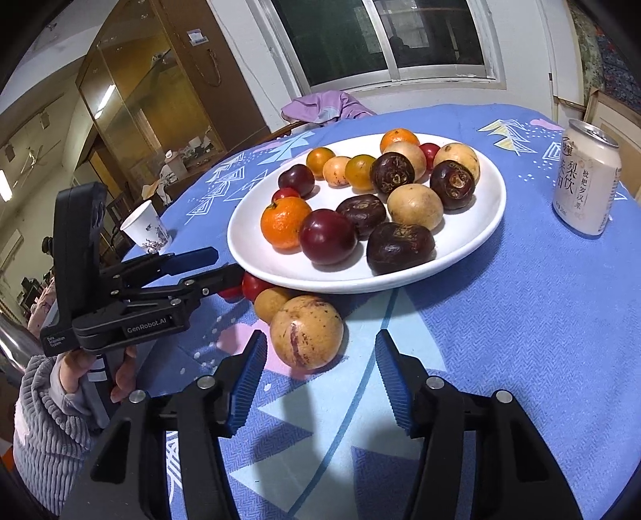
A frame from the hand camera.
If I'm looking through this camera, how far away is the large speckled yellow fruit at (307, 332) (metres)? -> 0.128
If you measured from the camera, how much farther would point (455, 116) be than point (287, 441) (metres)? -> 0.224
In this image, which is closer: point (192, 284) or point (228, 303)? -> point (192, 284)
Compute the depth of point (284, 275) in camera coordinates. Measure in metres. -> 0.184
